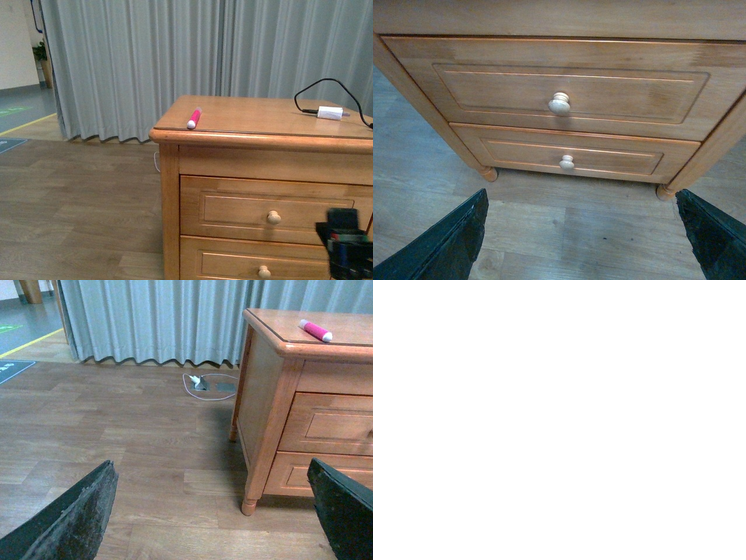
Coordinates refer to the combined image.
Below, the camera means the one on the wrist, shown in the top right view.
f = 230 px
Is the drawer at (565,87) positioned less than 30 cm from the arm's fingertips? Yes.
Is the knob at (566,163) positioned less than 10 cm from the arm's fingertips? No.
